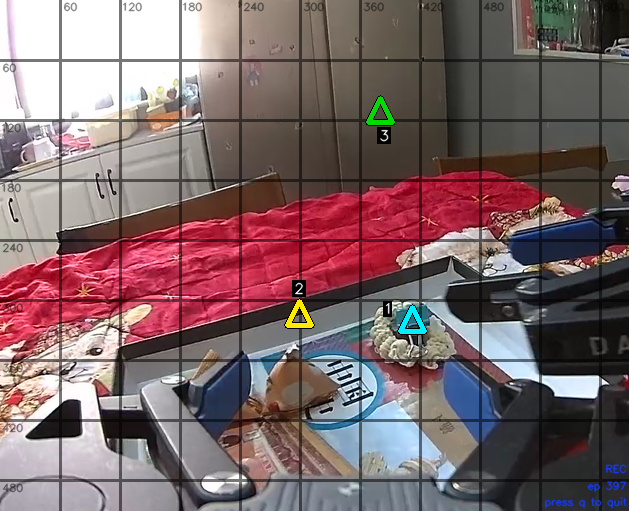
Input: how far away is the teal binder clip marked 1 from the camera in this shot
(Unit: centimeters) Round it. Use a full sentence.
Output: The teal binder clip marked 1 sits 33 centimeters from the camera.
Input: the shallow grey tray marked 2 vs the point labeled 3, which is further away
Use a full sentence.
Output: Comparing the point labeled 3 and the shallow grey tray marked 2, the more distant object is the point labeled 3.
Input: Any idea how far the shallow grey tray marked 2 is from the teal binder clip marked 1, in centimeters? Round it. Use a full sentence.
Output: The segment joining the shallow grey tray marked 2 and the teal binder clip marked 1 has a length of 10 centimeters.
